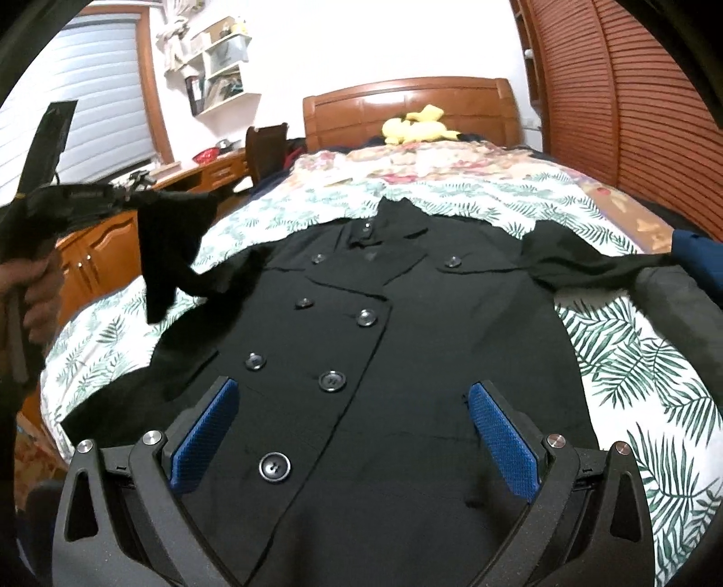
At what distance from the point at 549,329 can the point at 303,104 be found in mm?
2091

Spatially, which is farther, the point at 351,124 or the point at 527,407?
the point at 351,124

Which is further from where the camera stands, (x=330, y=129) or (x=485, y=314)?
(x=330, y=129)

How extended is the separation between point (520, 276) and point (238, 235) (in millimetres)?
653

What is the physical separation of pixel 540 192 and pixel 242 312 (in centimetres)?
76.4

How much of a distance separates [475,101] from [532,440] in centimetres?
197.6

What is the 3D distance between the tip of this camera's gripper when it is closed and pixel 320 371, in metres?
0.127

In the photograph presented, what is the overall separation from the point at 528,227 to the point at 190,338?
56.3 centimetres

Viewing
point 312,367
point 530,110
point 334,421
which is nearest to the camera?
point 334,421

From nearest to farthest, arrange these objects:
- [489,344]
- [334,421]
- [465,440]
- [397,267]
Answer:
[465,440] < [334,421] < [489,344] < [397,267]

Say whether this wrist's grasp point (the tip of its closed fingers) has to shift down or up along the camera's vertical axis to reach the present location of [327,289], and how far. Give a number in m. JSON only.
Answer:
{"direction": "up", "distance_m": 0.051}

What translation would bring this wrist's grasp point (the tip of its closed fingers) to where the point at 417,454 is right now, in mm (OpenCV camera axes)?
(41, 66, 30)

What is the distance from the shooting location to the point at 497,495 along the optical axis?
0.383 feet

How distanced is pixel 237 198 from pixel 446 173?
1.241 meters

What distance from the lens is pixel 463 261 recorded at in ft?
1.189

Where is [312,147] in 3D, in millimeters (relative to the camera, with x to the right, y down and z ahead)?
(-288, -1069, 1734)

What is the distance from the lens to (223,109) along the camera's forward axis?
168.7 cm

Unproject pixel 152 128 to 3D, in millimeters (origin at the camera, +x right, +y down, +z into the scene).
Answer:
(-1408, -1197, 1276)

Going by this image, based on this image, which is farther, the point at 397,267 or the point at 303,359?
the point at 397,267

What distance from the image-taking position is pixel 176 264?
0.887ft

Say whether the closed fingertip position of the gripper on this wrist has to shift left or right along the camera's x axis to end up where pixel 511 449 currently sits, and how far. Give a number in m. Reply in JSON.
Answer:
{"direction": "right", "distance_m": 0.050}

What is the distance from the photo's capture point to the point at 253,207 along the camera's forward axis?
0.980m

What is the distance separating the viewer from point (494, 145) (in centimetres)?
129.7

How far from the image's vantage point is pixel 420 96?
1415 mm

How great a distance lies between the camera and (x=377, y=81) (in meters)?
1.473

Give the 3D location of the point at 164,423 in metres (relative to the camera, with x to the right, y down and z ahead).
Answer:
(-0.174, 0.114, 0.194)

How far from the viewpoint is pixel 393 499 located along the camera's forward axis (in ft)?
0.445
